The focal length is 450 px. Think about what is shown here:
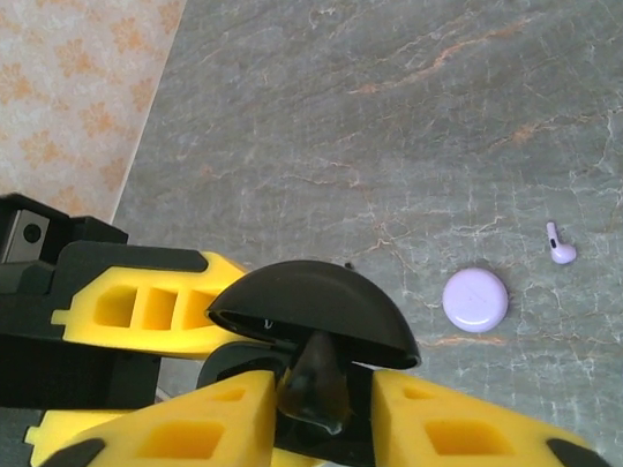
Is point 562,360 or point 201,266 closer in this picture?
point 201,266

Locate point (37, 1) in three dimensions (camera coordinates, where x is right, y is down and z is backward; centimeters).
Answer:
(-37.6, -31.9, -61.3)

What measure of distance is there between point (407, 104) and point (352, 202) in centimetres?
10.9

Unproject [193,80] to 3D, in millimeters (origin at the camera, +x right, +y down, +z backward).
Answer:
(-169, -219, -640)

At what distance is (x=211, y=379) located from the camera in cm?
11.4

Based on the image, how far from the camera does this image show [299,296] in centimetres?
9.3

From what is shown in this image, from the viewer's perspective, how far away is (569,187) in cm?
33.7

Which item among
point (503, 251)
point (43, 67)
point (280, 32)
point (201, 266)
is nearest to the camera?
point (201, 266)

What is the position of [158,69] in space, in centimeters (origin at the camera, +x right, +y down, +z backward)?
(-26.3, -28.2, -77.1)

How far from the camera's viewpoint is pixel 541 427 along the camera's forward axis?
0.218 ft

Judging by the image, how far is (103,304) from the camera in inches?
5.11

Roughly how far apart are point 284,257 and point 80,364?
33.3 cm

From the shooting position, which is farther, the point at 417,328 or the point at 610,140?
the point at 417,328

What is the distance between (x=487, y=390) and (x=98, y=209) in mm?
659

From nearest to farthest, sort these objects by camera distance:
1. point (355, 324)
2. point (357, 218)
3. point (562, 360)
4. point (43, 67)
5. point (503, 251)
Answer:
point (355, 324), point (562, 360), point (503, 251), point (357, 218), point (43, 67)

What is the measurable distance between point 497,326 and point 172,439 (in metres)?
0.325

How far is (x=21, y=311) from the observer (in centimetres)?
13.4

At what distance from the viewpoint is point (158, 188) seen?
0.637m

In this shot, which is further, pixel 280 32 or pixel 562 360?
pixel 280 32

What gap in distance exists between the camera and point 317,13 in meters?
0.525

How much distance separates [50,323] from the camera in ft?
0.429

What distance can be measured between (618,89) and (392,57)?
206mm

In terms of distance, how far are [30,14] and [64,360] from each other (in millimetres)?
648
